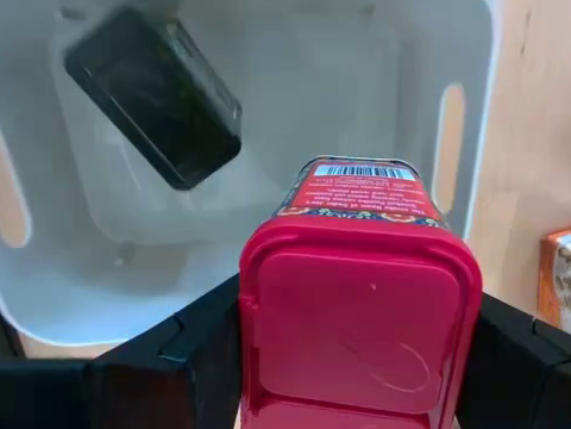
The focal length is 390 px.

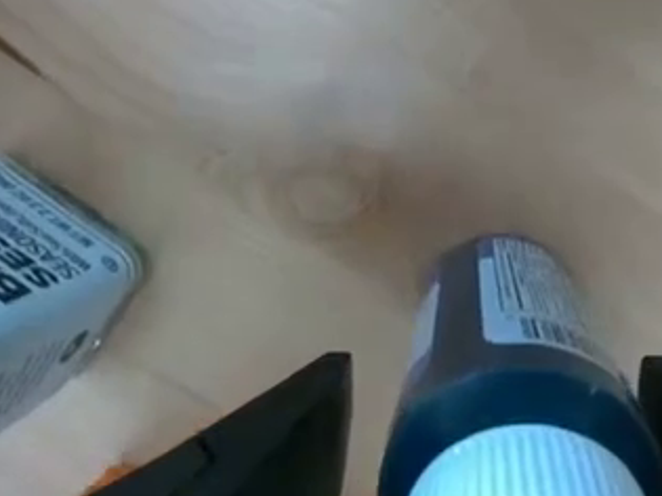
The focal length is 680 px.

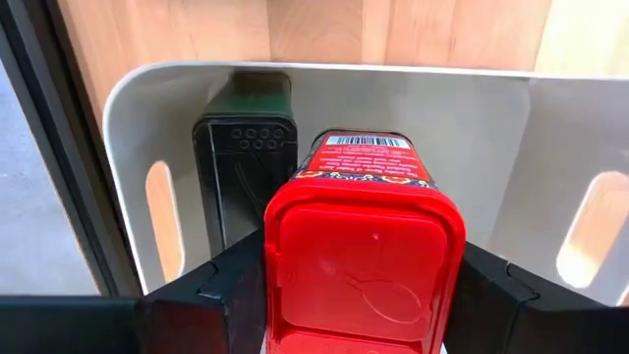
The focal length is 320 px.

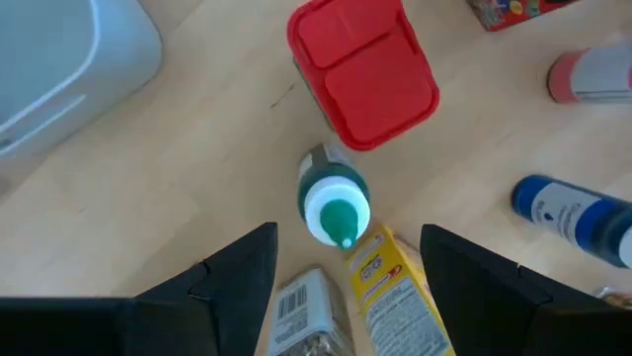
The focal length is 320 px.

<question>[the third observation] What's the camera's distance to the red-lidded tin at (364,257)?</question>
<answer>Looks like 2.9 in.</answer>
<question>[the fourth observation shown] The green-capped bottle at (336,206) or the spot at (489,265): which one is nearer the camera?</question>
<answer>The spot at (489,265) is nearer the lens.</answer>
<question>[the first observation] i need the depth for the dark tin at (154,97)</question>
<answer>Roughly 5.6 in from the viewpoint.</answer>
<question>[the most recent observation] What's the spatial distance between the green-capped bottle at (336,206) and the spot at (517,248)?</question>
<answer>Close to 7.7 in.</answer>
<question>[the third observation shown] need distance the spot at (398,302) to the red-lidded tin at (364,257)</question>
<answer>approx 0.6 in</answer>
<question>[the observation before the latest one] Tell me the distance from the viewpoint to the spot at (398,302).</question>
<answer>About 3.0 in from the camera.</answer>
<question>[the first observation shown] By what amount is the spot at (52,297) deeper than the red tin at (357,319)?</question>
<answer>Around 4.6 in deeper.</answer>
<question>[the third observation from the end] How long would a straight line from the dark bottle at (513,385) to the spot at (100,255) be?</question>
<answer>My estimate is 4.1 in.</answer>
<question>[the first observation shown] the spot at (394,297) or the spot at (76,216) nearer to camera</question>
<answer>Closer: the spot at (394,297)</answer>
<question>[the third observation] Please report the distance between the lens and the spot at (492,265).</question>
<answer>Maybe 2.9 in.</answer>
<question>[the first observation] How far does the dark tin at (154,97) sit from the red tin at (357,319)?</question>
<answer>Approximately 4.4 in.</answer>
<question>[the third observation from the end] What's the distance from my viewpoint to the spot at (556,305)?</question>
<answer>It's 3.9 in away.</answer>
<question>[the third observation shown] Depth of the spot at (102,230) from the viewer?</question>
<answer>Somewhere near 7.2 in.</answer>
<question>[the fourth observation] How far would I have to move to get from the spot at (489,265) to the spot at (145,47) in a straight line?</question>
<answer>My estimate is 7.6 in.</answer>
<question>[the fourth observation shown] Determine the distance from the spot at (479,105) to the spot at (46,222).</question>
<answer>My estimate is 12.4 in.</answer>
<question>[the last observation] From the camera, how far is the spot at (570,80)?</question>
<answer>About 7.8 in from the camera.</answer>
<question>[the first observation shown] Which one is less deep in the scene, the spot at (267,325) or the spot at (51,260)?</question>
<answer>The nearer one is the spot at (267,325).</answer>
